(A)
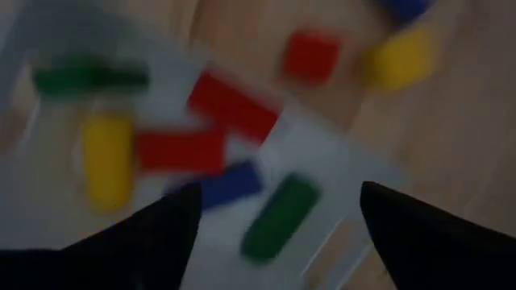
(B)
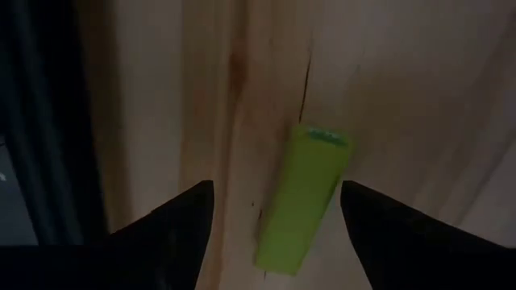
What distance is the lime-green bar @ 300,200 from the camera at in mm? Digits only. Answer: 107
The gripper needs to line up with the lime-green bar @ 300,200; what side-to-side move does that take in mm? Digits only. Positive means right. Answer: +7
